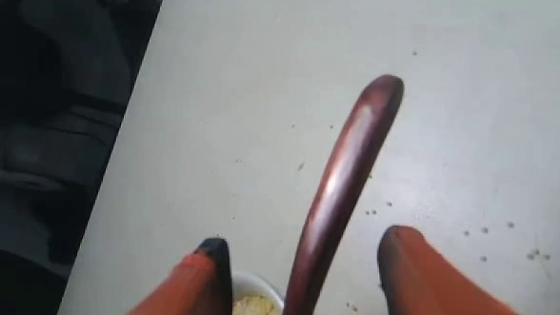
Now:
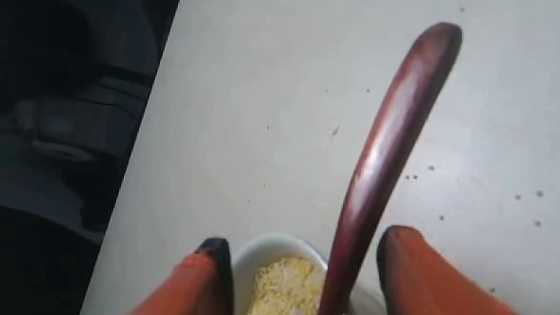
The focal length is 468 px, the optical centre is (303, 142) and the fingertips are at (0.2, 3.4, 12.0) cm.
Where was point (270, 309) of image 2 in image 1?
out of view
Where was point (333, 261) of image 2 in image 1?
[290, 296]
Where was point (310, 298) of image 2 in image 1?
out of view
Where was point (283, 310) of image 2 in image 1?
out of view
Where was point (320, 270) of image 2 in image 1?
[278, 309]
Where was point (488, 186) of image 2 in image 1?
[440, 221]
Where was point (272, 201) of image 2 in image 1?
[240, 236]
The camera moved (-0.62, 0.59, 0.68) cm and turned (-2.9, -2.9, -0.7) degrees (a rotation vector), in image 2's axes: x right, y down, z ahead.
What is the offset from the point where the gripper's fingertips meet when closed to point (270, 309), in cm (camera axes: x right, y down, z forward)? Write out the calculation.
In image 1: out of view, so can't triangulate
Depth by eye ≈ 18.2 cm
Right of the camera = (x - centre x) · depth / focal length = (270 - 303) · 18.2 / 468 = -1.3 cm
Down from the camera = (y - centre y) · depth / focal length = (309 - 142) · 18.2 / 468 = 6.5 cm
Offset = (right, down, depth) - fingertips = (-1.3, 6.5, 18.2) - (0.2, 3.4, 12.0) = (-1.5, 3.1, 6.2) cm
Would the fingertips close on that exact spot? no
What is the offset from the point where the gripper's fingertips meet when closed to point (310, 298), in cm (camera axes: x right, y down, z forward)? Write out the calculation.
In image 1: out of view, so can't triangulate
Depth by eye ≈ 16.3 cm
Right of the camera = (x - centre x) · depth / focal length = (310 - 303) · 16.3 / 468 = 0.2 cm
Down from the camera = (y - centre y) · depth / focal length = (298 - 142) · 16.3 / 468 = 5.4 cm
Offset = (right, down, depth) - fingertips = (0.2, 5.4, 16.3) - (0.2, 3.4, 12.0) = (0.0, 2.0, 4.3) cm
Would the fingertips close on that exact spot? no
